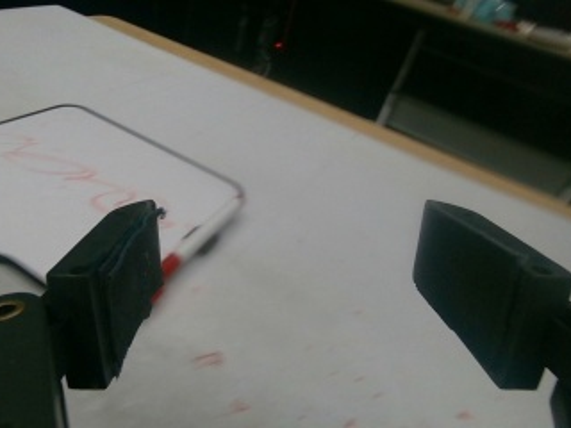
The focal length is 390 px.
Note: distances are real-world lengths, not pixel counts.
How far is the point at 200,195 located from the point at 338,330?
0.461 ft

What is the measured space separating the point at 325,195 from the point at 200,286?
0.146m

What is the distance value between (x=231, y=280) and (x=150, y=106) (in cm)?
24.6

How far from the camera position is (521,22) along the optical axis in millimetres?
1200

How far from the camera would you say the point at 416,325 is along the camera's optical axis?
240 millimetres

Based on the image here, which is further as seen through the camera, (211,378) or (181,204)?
(181,204)

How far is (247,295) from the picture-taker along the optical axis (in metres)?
0.228

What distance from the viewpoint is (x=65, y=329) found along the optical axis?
0.062 m

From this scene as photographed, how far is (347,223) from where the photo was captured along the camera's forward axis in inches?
12.03

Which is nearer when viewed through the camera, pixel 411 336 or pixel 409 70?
pixel 411 336

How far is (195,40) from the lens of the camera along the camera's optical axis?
1635mm

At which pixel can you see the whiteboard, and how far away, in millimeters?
(50, 188), 259 millimeters

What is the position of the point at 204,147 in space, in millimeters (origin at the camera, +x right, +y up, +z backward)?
(-74, 61, -350)

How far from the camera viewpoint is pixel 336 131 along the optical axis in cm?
43.4

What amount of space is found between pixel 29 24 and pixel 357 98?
53.56 inches

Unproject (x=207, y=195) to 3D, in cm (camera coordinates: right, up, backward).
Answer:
(-5.9, 1.4, -29.2)

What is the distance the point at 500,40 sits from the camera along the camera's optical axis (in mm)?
1368

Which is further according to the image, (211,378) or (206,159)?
(206,159)
